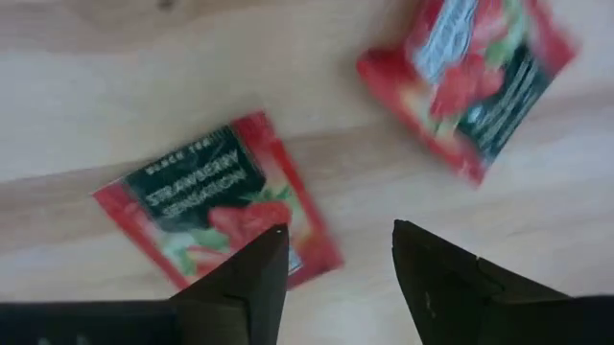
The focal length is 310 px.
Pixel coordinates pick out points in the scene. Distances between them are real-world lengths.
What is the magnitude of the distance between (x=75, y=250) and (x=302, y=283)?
92 millimetres

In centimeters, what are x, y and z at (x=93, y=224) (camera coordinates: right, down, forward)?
(-7.8, 1.8, 11.1)

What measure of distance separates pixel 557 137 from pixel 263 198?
13.7cm

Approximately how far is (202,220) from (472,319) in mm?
93

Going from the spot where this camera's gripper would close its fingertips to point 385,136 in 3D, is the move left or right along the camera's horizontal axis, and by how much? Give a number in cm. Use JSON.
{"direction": "right", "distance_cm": 2.0}

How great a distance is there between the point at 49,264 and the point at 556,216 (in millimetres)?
236

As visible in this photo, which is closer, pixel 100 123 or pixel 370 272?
pixel 100 123

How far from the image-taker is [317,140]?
116mm

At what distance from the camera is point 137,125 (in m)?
0.100

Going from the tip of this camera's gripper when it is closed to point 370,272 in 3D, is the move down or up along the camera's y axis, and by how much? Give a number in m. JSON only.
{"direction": "down", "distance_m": 0.029}

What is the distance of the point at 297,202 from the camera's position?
0.125 m

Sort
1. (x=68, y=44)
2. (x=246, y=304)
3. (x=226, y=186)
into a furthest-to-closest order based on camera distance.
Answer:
(x=226, y=186), (x=68, y=44), (x=246, y=304)

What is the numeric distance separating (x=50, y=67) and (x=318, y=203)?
0.320 ft

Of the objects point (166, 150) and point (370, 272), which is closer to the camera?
point (166, 150)

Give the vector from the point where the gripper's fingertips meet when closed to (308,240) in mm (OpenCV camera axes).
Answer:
(-11, 8, 24)

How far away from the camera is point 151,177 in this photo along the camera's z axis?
0.353 feet

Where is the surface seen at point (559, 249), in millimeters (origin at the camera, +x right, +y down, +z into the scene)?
(146, 43, 179)

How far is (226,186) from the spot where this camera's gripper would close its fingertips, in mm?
44

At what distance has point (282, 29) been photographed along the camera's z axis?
0.098 metres

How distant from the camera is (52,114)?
0.094m

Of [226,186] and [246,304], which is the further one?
[226,186]

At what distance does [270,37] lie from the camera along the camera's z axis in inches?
3.86

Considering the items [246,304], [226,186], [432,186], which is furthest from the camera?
[432,186]

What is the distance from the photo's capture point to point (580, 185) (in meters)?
0.160

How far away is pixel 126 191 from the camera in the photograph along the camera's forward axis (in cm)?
10.8

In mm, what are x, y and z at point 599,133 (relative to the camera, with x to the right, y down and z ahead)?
(139, -20, 147)
